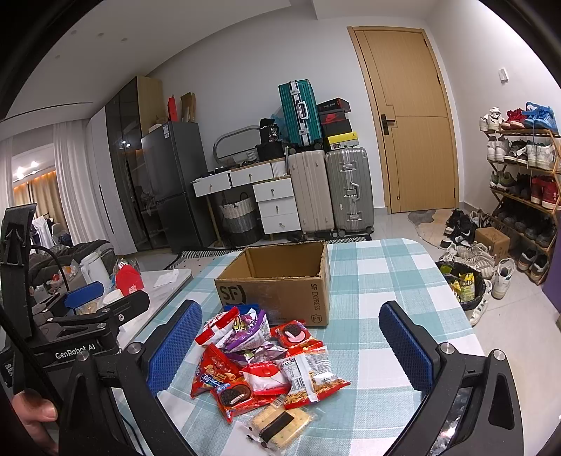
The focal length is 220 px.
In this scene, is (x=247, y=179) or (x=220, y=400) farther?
(x=247, y=179)

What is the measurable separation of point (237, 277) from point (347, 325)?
26.9cm

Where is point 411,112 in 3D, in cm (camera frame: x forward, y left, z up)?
(185.2, -139.9, 150.3)

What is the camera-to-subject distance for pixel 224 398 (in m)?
0.252

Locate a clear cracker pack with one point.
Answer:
[280,424]

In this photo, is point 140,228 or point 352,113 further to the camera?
point 140,228

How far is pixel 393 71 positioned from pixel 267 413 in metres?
2.923

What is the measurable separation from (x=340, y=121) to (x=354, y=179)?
0.607 meters

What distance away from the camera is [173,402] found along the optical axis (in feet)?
0.851

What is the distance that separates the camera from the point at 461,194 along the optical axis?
2101 millimetres

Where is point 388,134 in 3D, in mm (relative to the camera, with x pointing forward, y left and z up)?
(2027, -1108, 1218)

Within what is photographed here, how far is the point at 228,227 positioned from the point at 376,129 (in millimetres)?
2009

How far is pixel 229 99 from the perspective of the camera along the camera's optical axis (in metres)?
2.149

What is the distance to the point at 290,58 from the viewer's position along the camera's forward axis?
5.982 ft

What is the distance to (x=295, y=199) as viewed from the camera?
6.709 ft

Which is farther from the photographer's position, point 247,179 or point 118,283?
point 247,179

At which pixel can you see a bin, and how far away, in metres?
(462, 284), 0.613 metres

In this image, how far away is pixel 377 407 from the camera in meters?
0.215

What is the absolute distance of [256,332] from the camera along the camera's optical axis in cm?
31.4
